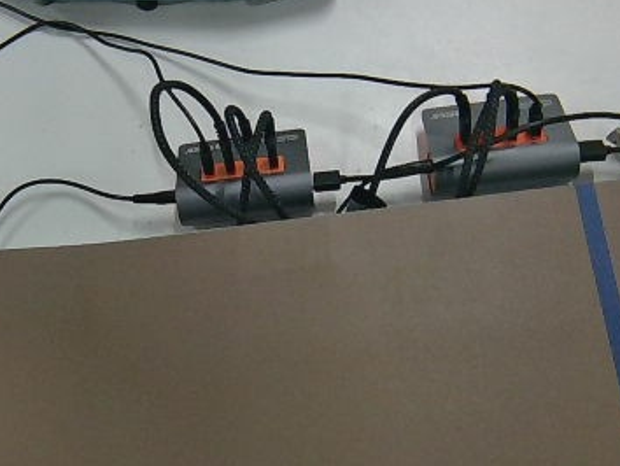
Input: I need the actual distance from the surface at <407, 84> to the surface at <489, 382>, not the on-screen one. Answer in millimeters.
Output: about 262mm
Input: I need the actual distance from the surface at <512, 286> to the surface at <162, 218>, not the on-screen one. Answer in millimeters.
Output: about 257mm
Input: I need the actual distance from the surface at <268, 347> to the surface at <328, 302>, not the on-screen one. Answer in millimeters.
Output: about 40mm
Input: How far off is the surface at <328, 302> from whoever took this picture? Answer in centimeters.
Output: about 43.6cm
